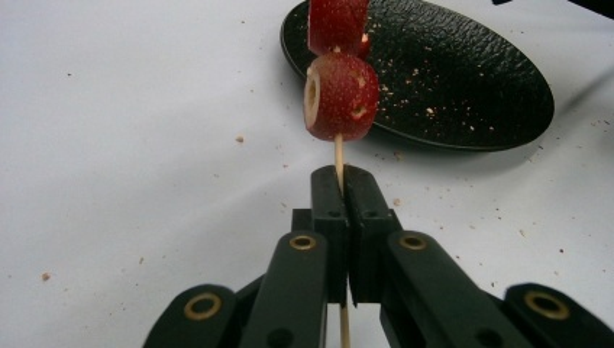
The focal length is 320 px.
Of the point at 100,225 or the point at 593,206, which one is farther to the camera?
the point at 593,206

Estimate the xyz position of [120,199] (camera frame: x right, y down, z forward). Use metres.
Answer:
(-0.090, 0.012, 0.152)

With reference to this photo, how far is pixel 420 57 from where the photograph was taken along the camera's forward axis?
0.265 m

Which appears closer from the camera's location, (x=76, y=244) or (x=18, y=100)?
(x=76, y=244)

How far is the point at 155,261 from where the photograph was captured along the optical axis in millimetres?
135

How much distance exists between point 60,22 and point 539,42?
0.457 m

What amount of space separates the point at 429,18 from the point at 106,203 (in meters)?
0.307

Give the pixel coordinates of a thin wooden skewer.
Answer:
[338, 152]

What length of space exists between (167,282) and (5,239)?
0.071 metres

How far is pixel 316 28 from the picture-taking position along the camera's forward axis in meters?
0.101

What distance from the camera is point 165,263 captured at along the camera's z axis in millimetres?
136

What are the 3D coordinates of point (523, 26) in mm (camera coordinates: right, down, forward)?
(255, -174, 367)

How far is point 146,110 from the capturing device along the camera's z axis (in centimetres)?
19.1

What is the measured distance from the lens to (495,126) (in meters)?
0.207

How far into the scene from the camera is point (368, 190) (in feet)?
0.273

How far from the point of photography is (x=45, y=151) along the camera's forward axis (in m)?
0.162

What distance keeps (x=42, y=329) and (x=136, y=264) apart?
0.117 ft

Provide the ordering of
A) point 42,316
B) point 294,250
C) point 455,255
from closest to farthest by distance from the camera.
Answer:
point 294,250, point 42,316, point 455,255
